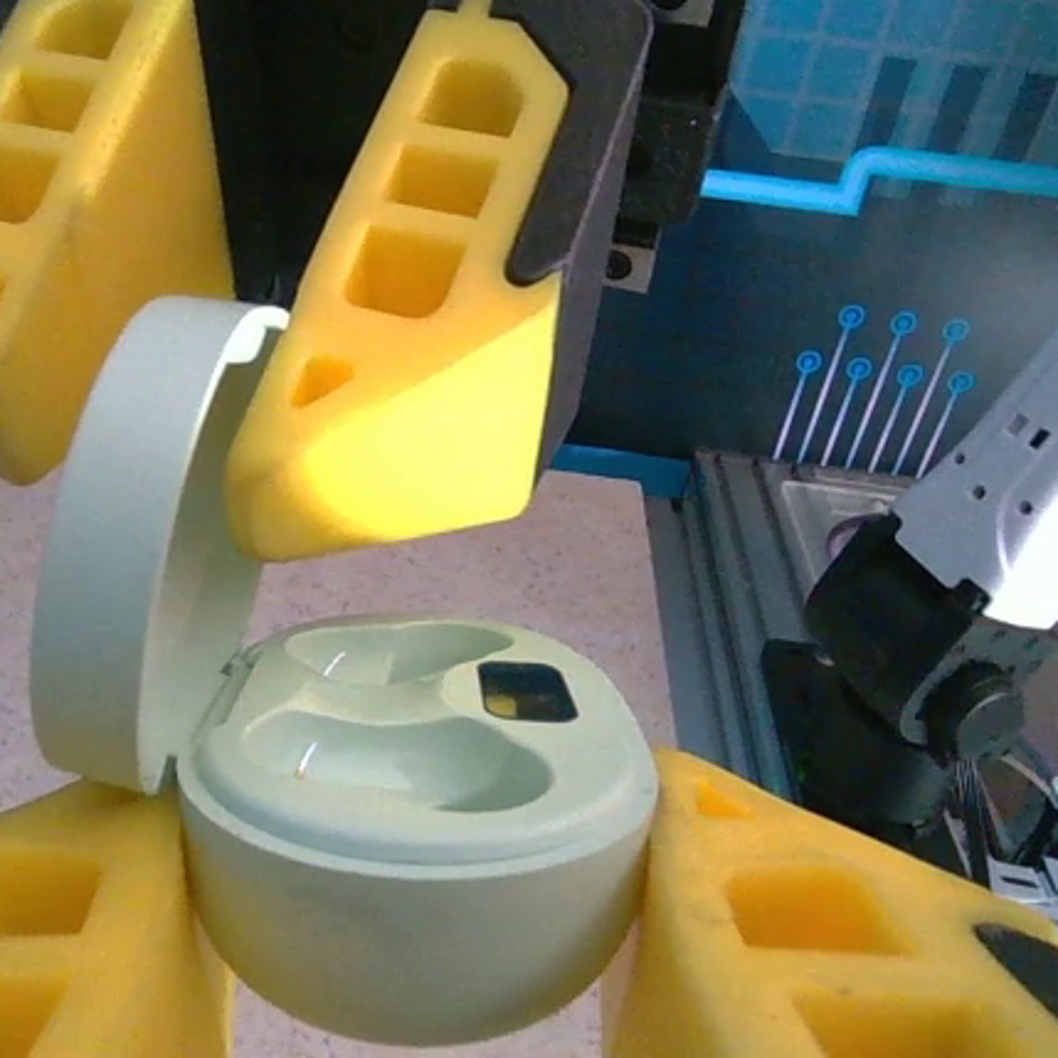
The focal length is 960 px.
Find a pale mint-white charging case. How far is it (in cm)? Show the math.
Position in the image: (445, 785)
Endpoints: (77, 437), (571, 995)
Size in the image = sqrt((571 - 77)**2 + (995 - 437)**2) = 745 px
Real size ~ 5.2 cm
Depth = focal length * real size / size in the image = 960 * 5.2 / 745 = 6.7 cm
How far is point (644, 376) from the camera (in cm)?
71.3
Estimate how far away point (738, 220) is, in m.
0.645
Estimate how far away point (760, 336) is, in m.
0.685
